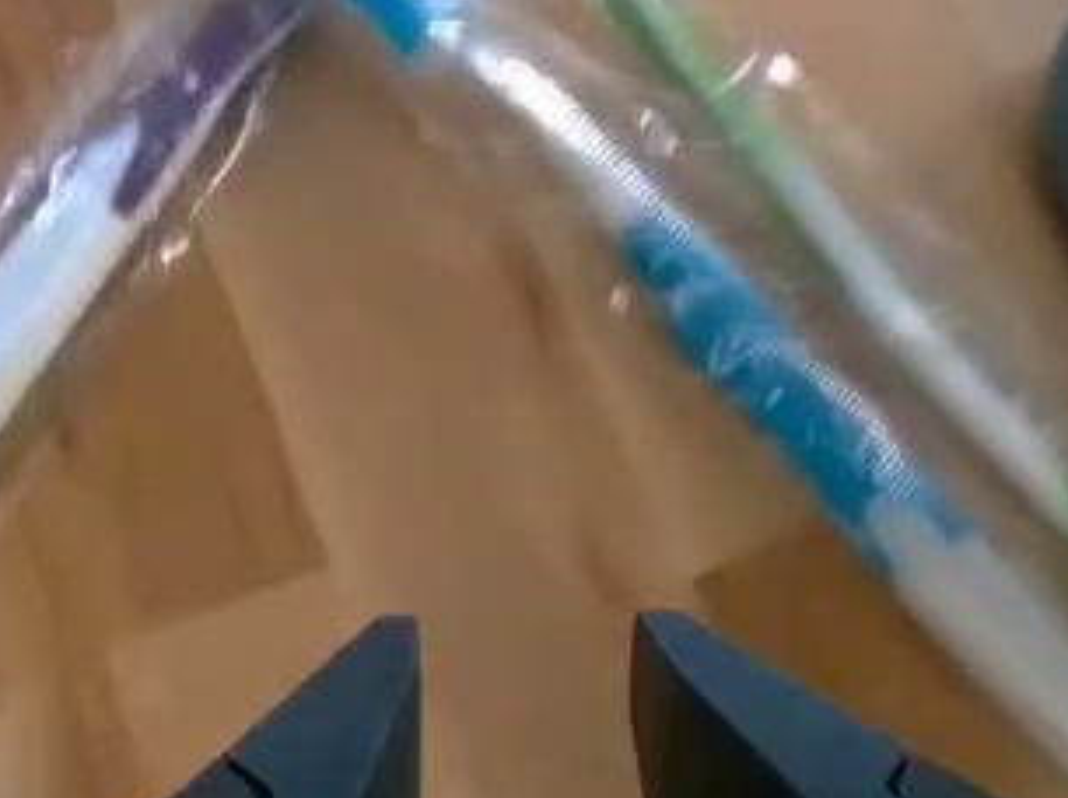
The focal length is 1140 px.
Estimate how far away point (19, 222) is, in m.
0.146
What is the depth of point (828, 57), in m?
0.182
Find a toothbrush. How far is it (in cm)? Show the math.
Location: (1031, 656)
Edge pixels: (745, 416), (814, 351)
Span in the image = sqrt((814 - 745)^2 + (416 - 351)^2) = 95 px
Physical span: about 1.3 cm
Depth = focal length * physical span / span in the image = 1140 * 1.3 / 95 = 15.6 cm
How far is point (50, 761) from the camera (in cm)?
13.1
